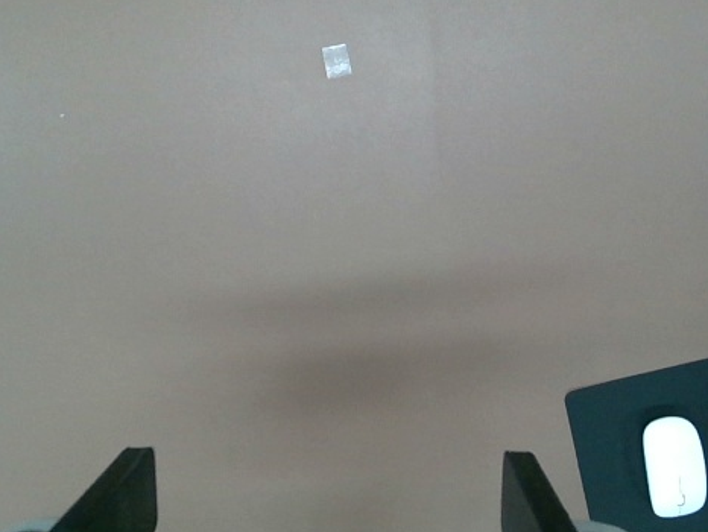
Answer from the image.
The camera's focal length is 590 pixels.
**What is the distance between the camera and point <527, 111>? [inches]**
22.2 inches

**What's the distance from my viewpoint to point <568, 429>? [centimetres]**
62.3 centimetres

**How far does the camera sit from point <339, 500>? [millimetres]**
651 millimetres

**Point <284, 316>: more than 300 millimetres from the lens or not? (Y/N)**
Y

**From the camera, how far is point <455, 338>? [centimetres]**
61.1 centimetres

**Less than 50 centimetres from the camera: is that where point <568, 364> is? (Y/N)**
N

